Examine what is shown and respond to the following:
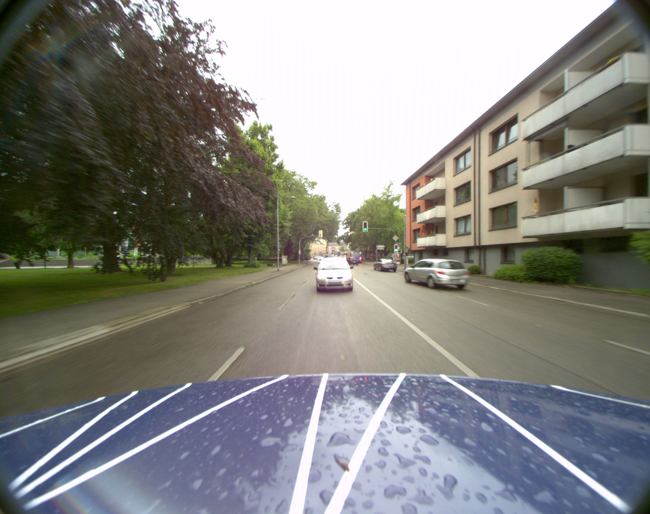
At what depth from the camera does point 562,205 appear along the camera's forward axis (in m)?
12.7

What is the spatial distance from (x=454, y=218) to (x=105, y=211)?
76.5 feet

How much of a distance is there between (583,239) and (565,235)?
856 millimetres

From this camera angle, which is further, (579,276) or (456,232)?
(456,232)

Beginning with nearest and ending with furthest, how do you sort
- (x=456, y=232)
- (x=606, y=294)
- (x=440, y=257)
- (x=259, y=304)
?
(x=259, y=304)
(x=606, y=294)
(x=456, y=232)
(x=440, y=257)

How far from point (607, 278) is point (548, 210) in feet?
14.8

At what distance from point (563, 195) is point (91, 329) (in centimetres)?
2060

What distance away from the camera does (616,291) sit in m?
9.19

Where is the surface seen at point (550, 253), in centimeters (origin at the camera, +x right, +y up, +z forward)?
(1122, 29, 1141)

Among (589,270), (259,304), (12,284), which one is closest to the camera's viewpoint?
(259,304)

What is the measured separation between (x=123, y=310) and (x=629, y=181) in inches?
800

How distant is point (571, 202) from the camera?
1079 cm

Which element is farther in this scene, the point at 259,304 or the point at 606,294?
the point at 606,294

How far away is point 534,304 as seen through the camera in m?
8.19

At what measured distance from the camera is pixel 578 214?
10.2m

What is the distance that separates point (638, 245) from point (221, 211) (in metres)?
16.2

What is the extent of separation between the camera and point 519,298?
30.9ft

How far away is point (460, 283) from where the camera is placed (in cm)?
976

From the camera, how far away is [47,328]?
5.21 metres

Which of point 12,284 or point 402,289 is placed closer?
point 402,289

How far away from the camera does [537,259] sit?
1184 cm

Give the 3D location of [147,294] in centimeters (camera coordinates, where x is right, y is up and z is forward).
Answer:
(-786, -154, 1003)

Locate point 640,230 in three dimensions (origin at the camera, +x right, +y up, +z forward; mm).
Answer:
(11827, 1107, 8602)
